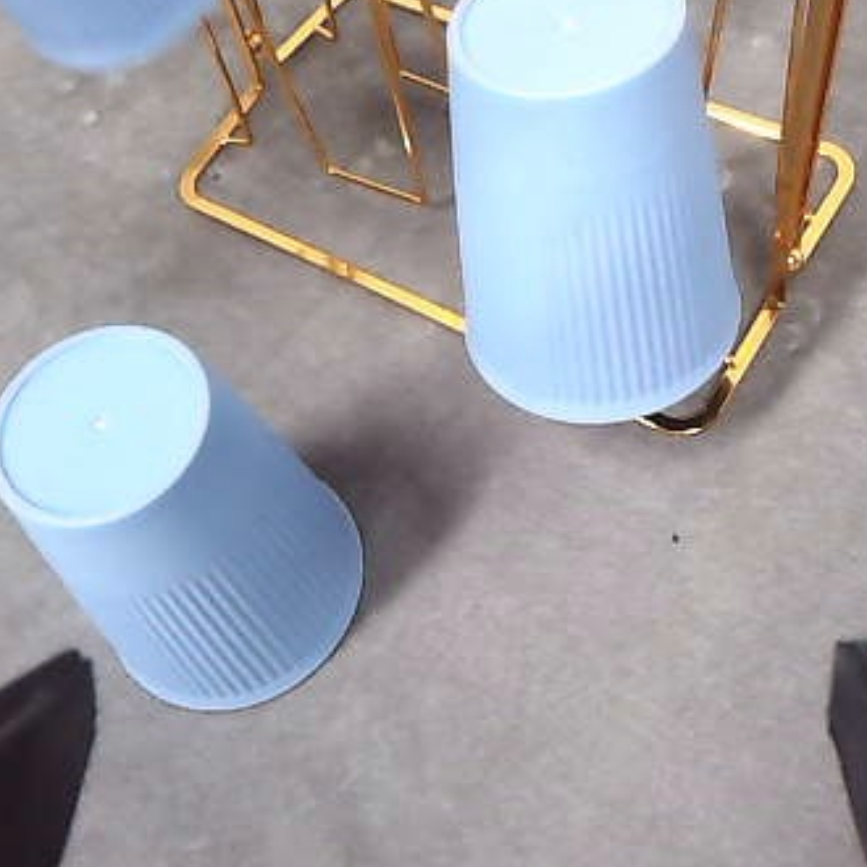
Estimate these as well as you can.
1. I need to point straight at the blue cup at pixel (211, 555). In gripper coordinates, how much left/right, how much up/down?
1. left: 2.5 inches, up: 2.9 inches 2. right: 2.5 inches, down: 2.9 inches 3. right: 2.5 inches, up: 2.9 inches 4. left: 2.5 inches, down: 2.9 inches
4.
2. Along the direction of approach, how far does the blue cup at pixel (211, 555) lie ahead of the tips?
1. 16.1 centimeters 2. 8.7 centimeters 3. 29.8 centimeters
1.
